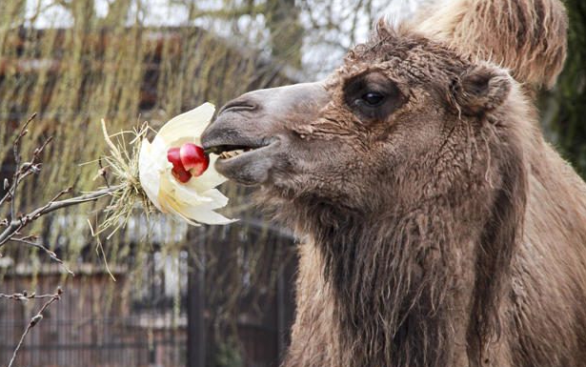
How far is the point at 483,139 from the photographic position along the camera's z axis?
6739mm

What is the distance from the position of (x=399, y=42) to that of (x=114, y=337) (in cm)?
1426

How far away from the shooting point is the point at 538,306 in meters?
7.45

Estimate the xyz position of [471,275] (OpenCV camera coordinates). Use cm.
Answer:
(54, 28, 674)

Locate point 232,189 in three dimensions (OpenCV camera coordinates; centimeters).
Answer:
(-38, 4, 1392)

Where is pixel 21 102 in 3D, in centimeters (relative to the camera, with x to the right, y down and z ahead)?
(-163, -48, 1327)

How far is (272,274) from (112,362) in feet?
13.9

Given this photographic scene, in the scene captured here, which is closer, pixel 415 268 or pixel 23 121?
pixel 415 268

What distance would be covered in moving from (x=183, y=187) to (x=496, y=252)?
3.58 feet

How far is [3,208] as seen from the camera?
14.2m

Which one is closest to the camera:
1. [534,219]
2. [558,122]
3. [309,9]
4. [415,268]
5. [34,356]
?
[415,268]

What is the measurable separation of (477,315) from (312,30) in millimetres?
7652

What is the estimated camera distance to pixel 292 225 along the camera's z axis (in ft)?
22.7

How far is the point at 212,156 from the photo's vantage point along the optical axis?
259 inches

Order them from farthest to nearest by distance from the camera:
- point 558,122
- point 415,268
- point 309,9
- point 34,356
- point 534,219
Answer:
point 34,356
point 309,9
point 558,122
point 534,219
point 415,268

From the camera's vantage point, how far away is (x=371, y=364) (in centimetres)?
686

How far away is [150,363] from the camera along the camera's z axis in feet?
67.9

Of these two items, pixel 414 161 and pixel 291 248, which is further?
pixel 291 248

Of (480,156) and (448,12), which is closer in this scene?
(480,156)

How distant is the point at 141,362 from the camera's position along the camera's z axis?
68.3 ft

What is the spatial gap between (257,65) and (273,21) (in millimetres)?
403

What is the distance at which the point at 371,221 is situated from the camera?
22.0 ft

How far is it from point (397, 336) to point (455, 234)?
394 millimetres
